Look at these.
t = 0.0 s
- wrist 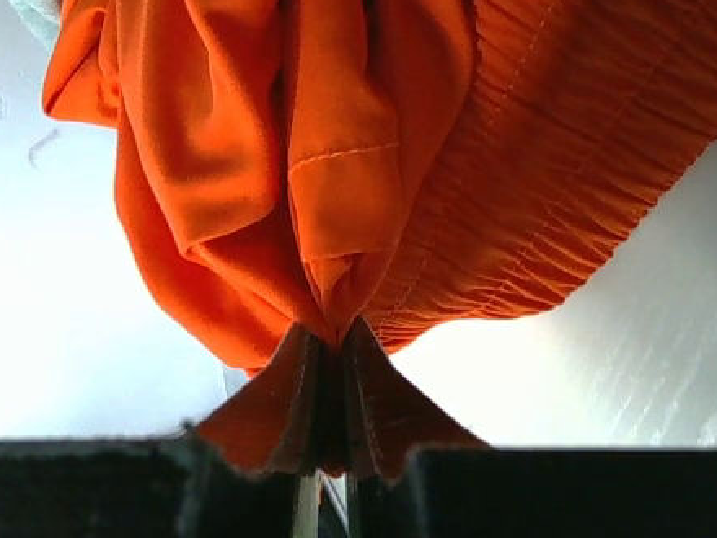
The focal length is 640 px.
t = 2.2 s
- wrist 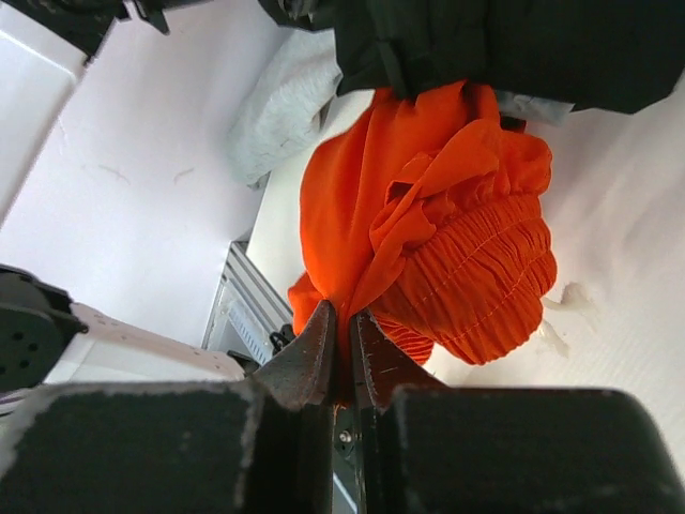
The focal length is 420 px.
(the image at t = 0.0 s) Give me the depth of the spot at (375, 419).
~3.4 in
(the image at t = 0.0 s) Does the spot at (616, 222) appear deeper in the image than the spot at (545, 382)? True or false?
False
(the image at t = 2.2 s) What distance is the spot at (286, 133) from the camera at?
~20.0 in
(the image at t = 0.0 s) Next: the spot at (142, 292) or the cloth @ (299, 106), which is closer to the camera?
The cloth @ (299, 106)
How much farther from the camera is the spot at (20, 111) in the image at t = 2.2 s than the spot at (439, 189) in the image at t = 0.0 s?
5.4 in
